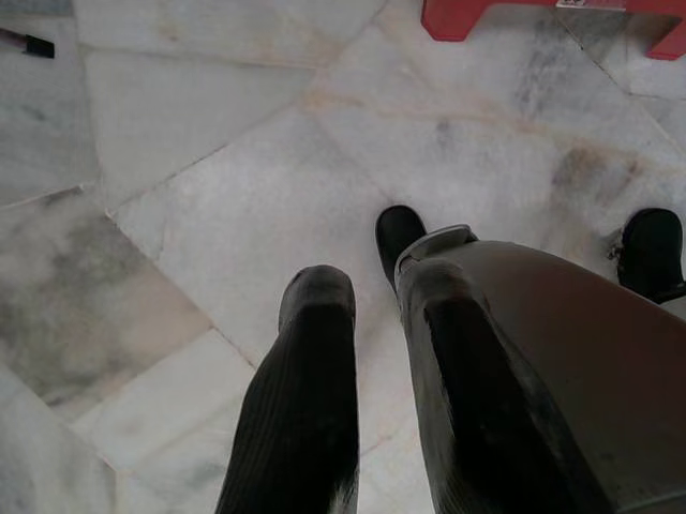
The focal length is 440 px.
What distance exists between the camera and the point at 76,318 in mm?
657

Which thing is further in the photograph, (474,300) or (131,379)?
(131,379)

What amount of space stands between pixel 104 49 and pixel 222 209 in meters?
0.272

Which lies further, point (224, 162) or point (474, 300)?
point (224, 162)

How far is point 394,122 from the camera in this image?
592 mm

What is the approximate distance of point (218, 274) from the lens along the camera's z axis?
632 mm

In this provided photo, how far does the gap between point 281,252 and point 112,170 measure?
26.9 centimetres

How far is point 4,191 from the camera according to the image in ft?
2.087

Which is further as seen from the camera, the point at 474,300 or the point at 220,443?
the point at 220,443

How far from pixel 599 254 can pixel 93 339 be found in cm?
75.1

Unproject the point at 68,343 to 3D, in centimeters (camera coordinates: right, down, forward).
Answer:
(-42.8, 13.1, 66.4)

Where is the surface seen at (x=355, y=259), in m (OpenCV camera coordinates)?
(0.012, 0.003, 0.619)

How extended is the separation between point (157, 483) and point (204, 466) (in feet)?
0.287

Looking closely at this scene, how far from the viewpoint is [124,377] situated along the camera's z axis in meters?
0.666

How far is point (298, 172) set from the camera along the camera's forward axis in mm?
607

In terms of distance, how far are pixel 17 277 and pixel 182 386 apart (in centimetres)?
29.9

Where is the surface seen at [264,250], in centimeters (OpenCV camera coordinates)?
(-11.9, -1.1, 62.4)

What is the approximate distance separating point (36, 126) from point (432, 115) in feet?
1.839

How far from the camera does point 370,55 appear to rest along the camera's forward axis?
1.905 feet

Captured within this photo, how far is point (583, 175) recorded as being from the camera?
589 mm

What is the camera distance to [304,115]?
23.47 inches
